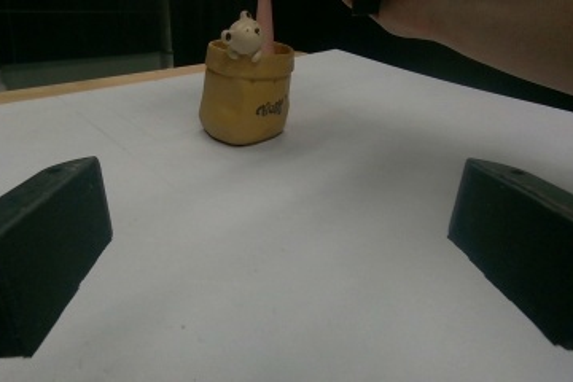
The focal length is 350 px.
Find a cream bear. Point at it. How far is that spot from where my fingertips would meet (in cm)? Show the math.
Where the fingertips would meet: at (278, 176), depth ≈ 10.8 cm
Cream bear: at (242, 37), depth ≈ 25.8 cm
Ahead = object depth - fingertip depth = 25.8 - 10.8 = 15.0 cm
Right of the fingertips ≈ -2.0 cm
Down from the fingertips ≈ -11.0 cm
Straight-line distance = sqrt(ahead^2 + right^2 + down^2) = sqrt(15.0^2 + (-2.0)^2 + (-11.0)^2) = 18.7 cm
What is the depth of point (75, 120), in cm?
32.9
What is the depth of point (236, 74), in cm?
27.9
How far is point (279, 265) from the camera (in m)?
0.196
